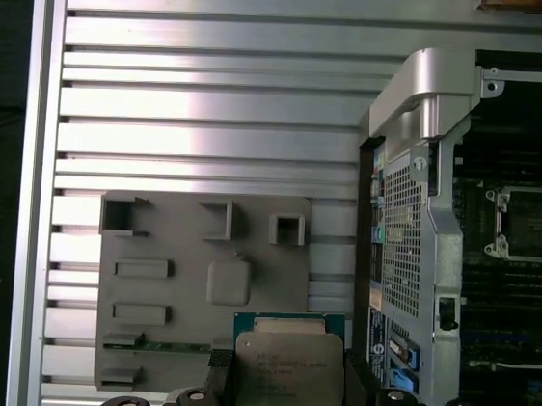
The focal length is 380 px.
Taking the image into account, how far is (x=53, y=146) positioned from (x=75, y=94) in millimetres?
62

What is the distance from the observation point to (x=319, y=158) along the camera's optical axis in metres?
0.414

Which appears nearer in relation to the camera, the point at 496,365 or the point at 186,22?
the point at 496,365

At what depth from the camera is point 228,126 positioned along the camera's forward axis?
417mm

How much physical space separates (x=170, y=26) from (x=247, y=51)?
0.090 m

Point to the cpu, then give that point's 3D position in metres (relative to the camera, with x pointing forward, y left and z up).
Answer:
(283,386), at (0.146, -0.005, -0.071)

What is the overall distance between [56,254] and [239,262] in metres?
0.254

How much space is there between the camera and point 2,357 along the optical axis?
1.194 m

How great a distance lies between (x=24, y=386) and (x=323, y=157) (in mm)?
401

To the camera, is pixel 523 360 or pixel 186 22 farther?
pixel 186 22

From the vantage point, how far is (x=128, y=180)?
41.1 cm

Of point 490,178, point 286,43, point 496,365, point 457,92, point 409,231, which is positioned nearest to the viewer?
point 457,92

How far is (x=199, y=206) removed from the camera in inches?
15.83

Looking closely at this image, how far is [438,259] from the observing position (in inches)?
9.26

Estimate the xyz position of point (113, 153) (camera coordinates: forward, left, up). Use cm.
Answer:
(41.4, 17.1, 5.3)

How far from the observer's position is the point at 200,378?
0.385m

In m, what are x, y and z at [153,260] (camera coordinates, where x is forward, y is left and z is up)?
(0.387, 0.119, -0.059)

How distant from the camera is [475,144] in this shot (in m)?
0.392
